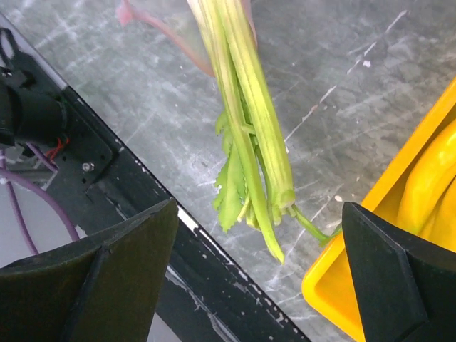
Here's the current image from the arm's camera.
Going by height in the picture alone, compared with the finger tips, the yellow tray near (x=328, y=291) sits lower.
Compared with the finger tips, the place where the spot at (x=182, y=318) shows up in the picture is lower.
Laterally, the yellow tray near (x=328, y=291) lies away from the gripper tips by 5.7 centimeters right.
